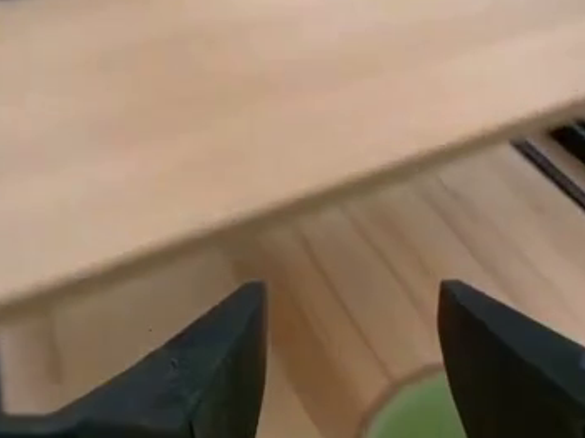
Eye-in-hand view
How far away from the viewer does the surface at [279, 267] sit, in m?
Approximately 0.349 m.

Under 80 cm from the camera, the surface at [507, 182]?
Yes.

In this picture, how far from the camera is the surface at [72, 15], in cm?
Approximately 26.5 cm.

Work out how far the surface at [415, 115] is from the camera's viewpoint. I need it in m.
Approximately 0.217 m.

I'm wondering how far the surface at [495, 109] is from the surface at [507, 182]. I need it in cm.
Approximately 18.7 cm.

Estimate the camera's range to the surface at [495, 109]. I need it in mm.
Approximately 220 mm.

